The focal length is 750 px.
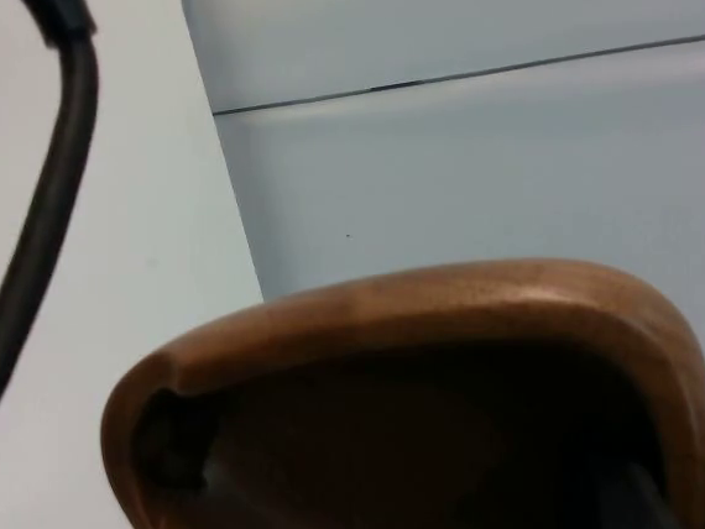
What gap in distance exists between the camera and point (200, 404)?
0.124 m

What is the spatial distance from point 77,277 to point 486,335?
410 millimetres

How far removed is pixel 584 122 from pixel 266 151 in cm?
25.0

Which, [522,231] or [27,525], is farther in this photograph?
[522,231]

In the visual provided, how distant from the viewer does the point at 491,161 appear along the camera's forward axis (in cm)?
54.5

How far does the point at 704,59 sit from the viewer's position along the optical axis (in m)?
0.473

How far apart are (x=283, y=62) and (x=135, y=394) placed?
489 mm

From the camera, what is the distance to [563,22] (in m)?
0.492

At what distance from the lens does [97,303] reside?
18.93 inches

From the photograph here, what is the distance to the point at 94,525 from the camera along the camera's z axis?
0.473 m

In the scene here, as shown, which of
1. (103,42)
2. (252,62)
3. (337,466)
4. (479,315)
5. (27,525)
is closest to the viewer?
(479,315)

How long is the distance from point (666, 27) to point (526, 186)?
0.134 meters

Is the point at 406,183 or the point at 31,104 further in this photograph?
the point at 406,183

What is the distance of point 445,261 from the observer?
0.589 m

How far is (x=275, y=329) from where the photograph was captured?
0.111 m

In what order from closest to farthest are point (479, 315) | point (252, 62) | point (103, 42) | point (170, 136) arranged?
point (479, 315), point (103, 42), point (170, 136), point (252, 62)

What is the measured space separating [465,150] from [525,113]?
0.163ft

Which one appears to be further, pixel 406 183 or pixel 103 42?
pixel 406 183

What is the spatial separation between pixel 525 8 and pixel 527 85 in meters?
0.051

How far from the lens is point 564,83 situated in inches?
20.03

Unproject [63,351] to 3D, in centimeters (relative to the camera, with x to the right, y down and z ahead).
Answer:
(-17.3, 5.2, 45.6)

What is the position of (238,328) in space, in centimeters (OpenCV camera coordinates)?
(-1.7, 1.0, 11.4)

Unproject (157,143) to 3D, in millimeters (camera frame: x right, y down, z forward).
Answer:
(-136, -84, 533)
